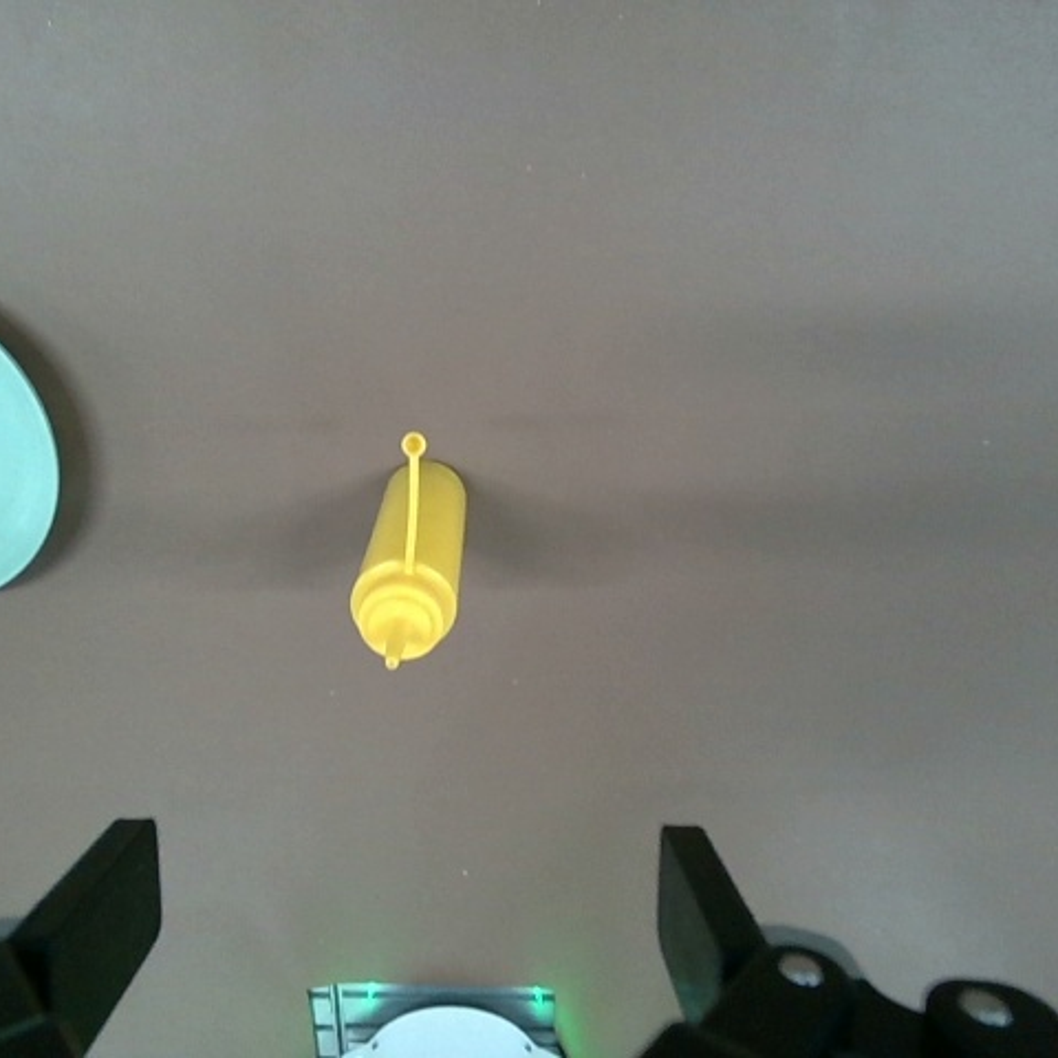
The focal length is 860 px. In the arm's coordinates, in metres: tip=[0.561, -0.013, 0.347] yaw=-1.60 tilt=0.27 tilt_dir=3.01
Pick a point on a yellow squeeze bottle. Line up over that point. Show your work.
Yellow squeeze bottle: at (406, 589)
Where the gripper would land: (463, 411)
Error right in the image ≈ -0.021 m
Error up in the image ≈ -0.042 m
Image right, in the arm's axes = (cos(yaw), sin(yaw)) = (cos(-1.60), sin(-1.60)) = (-0.029, -1.000)
Image up, in the arm's axes = (-sin(yaw), cos(yaw)) = (1.000, -0.029)
Move = error right · image right + error up · image up = -0.021 · (-0.029, -1.000) + (-0.042) · (1.000, -0.029) = (-0.041, 0.022) m
New position = tip + move = (0.561, -0.013) + (-0.041, 0.022) = (0.520, 0.009) m
Distance to move = √((-0.041)² + 0.022²) = 0.047 m
Lined up before moving (within 0.02 m)? 0.047 ≥ 0.02, so no
